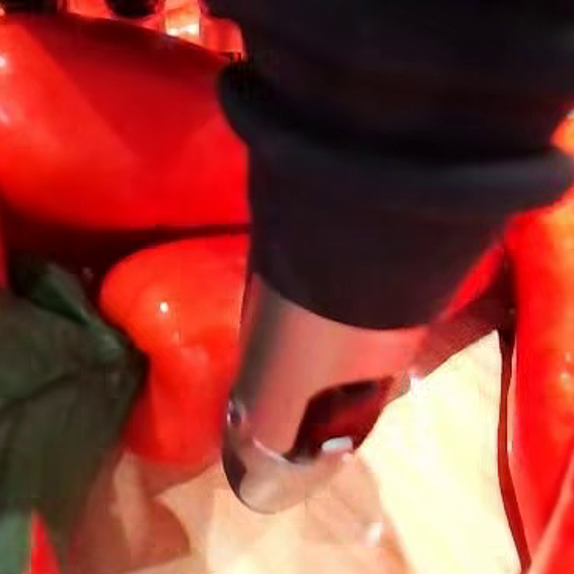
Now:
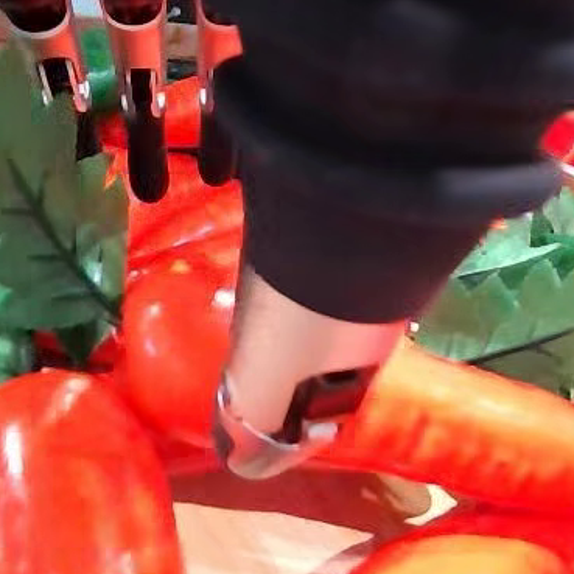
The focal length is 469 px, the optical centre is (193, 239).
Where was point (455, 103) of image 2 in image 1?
on the gripper
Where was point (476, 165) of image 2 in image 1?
on the gripper
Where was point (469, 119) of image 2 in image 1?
on the gripper
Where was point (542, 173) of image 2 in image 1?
on the gripper
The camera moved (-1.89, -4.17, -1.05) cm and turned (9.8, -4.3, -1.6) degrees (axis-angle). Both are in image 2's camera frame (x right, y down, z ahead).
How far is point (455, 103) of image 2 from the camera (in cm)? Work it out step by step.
Match in image 1: it moves with the camera, so can't triangulate
Depth by eye ≈ 4.8 cm
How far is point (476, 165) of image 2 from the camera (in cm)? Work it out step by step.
Match in image 1: it moves with the camera, so can't triangulate
Depth by eye ≈ 5.3 cm
